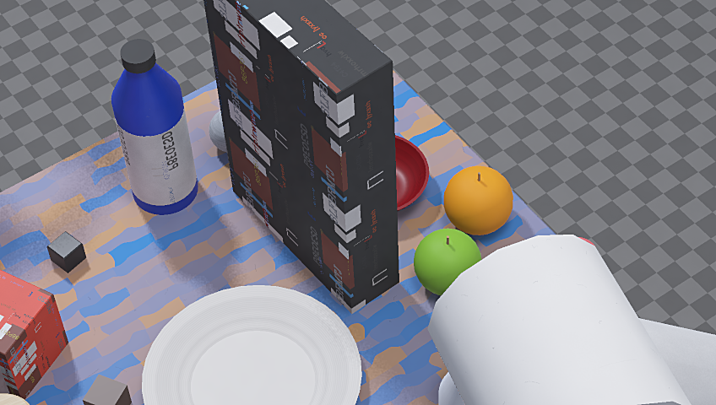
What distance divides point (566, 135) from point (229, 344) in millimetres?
1136

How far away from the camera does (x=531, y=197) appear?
96.37 inches

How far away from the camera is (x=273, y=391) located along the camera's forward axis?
4.802ft

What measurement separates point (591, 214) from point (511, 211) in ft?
2.946

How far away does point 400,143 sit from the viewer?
161.2 cm

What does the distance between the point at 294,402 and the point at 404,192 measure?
0.833ft

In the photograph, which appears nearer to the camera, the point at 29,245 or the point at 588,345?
the point at 588,345

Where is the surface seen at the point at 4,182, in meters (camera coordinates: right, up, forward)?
(-0.534, 0.030, 2.504)

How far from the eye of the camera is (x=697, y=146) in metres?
2.497

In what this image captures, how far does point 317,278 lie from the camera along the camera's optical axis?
154.1cm

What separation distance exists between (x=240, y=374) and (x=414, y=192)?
252mm

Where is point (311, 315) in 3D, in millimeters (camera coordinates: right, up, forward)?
(-42, -103, 1500)

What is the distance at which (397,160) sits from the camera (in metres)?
1.616

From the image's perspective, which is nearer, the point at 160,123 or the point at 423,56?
the point at 160,123

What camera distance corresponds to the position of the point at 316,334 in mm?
1491

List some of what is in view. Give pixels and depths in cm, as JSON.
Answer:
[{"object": "bottle", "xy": [154, 132], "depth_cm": 150.2}]

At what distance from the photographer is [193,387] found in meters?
1.469

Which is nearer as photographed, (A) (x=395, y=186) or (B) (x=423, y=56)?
(A) (x=395, y=186)
